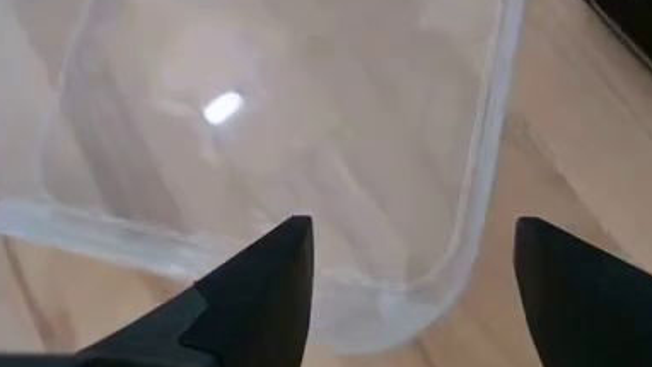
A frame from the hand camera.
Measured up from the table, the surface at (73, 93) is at 0 mm.
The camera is 185 mm above the table.
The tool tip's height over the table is 75 mm.
